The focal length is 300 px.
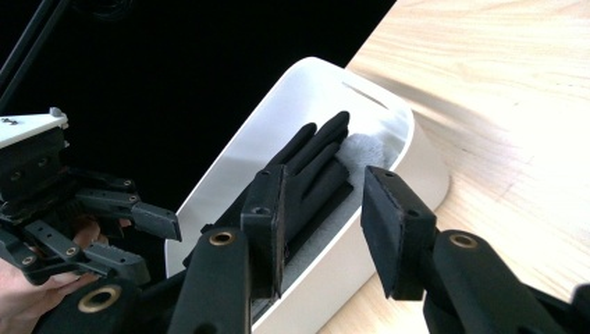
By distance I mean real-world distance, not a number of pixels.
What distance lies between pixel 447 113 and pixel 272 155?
20.1cm

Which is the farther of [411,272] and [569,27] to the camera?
[569,27]

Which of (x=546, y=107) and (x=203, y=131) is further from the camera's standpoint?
(x=203, y=131)

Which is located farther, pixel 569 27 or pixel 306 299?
pixel 569 27

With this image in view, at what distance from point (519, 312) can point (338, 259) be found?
0.548 ft

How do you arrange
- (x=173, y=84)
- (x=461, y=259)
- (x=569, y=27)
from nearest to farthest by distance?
(x=461, y=259) < (x=569, y=27) < (x=173, y=84)

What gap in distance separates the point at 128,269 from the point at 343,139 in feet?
0.668

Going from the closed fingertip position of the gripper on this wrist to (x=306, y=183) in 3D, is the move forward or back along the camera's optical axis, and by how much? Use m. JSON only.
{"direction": "forward", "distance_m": 0.136}

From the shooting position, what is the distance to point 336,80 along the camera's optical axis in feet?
1.017

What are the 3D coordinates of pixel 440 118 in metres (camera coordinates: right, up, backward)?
(0.142, 0.048, -0.292)

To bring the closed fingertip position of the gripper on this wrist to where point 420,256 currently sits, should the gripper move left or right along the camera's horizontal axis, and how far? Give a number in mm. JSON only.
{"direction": "right", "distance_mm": 22}

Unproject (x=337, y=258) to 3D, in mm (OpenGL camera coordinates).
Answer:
(30, -62, -208)

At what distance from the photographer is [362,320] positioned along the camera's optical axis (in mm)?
258

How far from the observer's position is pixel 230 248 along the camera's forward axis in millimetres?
67

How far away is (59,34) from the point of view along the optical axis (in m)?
0.714

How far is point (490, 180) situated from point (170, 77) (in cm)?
85.1

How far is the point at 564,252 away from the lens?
190 millimetres

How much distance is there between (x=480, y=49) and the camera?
0.294 meters

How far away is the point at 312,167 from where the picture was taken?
0.836 feet

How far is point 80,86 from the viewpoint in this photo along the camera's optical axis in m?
0.781

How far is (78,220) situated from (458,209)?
316 mm

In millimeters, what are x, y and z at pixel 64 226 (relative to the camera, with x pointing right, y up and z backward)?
(-181, -46, -237)

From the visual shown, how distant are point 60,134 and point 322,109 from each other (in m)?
0.263

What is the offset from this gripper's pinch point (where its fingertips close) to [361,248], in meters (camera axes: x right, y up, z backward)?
(0.040, -0.050, -0.107)

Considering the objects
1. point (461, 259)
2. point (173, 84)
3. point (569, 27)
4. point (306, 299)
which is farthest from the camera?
point (173, 84)

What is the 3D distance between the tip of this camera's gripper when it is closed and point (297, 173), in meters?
0.155

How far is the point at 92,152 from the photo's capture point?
86.4 centimetres
